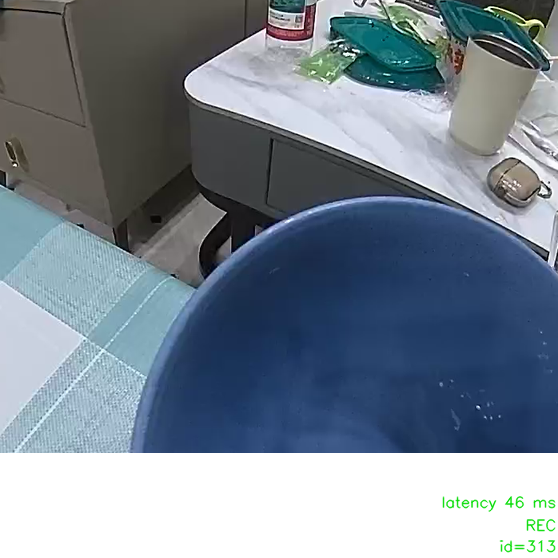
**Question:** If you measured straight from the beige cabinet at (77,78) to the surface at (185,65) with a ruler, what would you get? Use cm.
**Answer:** 19.4 cm

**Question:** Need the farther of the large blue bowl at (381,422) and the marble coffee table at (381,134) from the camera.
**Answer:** the marble coffee table

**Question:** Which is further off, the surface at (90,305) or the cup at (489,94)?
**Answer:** the cup at (489,94)

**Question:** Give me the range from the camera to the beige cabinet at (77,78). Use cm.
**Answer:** 53.9 cm

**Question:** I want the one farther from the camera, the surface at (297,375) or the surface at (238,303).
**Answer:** the surface at (297,375)

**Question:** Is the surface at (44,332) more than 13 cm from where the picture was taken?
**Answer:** yes

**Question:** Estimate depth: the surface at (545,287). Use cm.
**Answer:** 15.3 cm

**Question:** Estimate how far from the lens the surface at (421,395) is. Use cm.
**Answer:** 17.6 cm

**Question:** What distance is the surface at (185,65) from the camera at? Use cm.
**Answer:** 69.4 cm

